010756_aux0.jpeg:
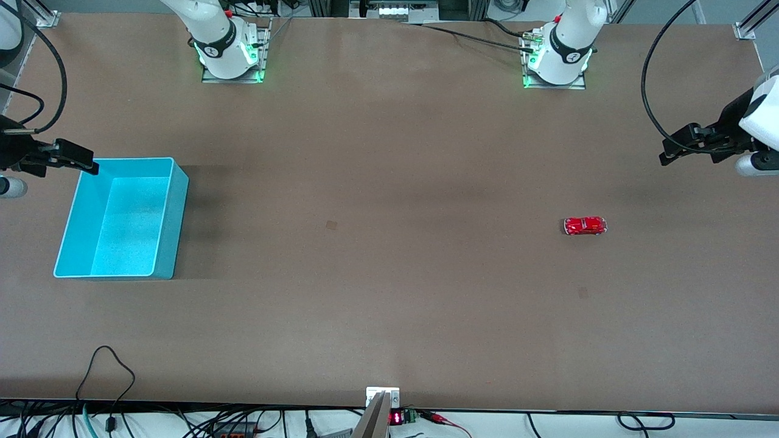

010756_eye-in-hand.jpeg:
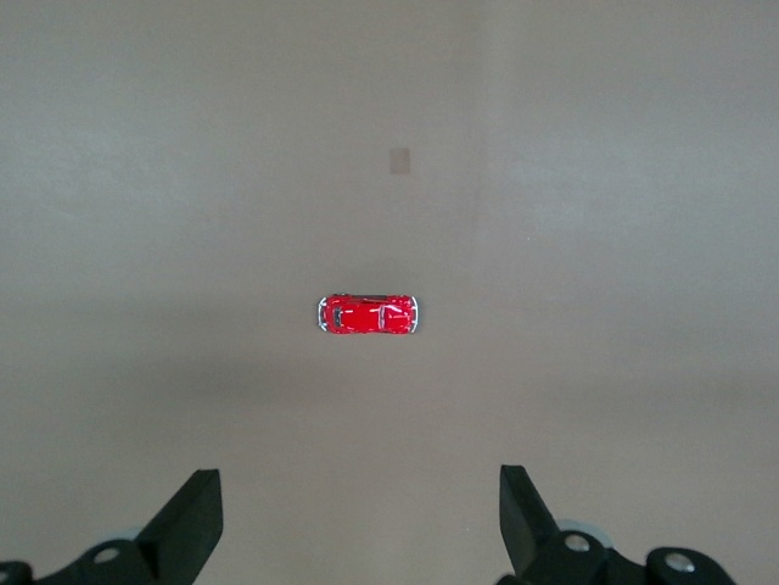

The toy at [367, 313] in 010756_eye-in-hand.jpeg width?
4.3 centimetres

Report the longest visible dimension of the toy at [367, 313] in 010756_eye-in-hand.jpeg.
11.9 centimetres

